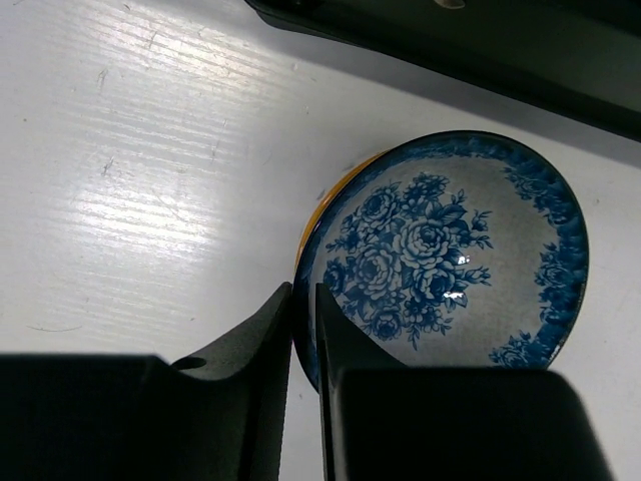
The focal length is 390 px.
1. What's the camera-distance offset of the spot at (307,59) beyond the spot at (523,180)?
That's about 0.033 metres.
2. Check which of the spot at (417,176) and the spot at (522,122) is farther from the camera.
The spot at (522,122) is deeper.
3. How far is the spot at (522,122) from the blue-flowered bowl at pixel (441,262)?
Estimated: 0.087 metres.
4. The blue-flowered bowl at pixel (441,262) — depth?
It's about 0.186 metres away.
5. Find the depth of the spot at (107,269).
0.198 metres or so.
6. Range to the spot at (125,236)?
0.195 metres from the camera.
7. So how far away from us is the spot at (220,270) in this picture?
Its depth is about 0.206 metres.
8. Estimate the true distance between the spot at (107,269) and the spot at (307,59).
Best guess: 0.143 metres.
